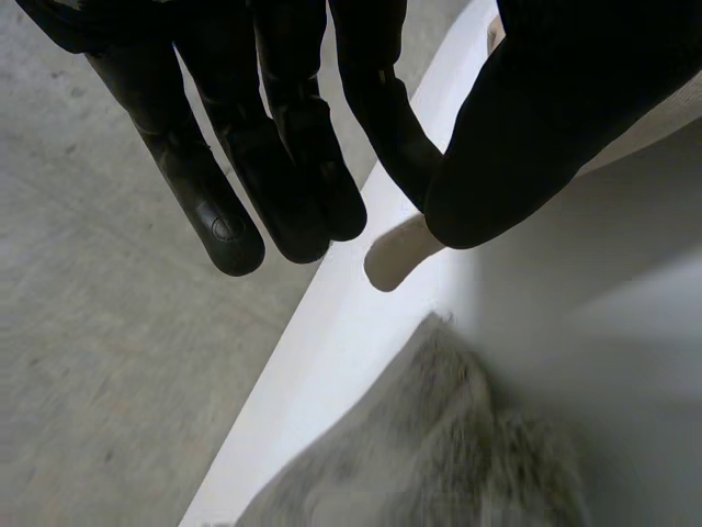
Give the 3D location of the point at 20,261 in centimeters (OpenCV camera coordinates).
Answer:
(-34.2, -0.6, 44.0)

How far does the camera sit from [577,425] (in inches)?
4.81

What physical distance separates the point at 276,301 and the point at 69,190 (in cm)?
26.4

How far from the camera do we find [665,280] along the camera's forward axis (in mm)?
124

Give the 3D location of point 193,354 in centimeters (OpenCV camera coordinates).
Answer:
(-18.3, 10.0, 49.5)

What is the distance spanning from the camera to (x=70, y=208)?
47.0cm

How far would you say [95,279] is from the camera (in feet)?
1.53

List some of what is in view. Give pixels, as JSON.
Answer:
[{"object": "tan shorts", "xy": [422, 445]}]

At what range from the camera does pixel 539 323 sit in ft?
0.52

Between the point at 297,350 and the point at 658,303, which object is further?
the point at 297,350

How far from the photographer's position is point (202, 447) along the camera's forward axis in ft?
1.57

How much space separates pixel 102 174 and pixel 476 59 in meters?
0.44

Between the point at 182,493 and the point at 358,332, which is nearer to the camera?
the point at 358,332

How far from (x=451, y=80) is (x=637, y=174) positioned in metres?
0.41

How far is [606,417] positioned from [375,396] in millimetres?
128

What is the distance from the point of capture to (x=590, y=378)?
0.13 meters

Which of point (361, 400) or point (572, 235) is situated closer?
point (572, 235)

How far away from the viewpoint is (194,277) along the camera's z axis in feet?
1.68
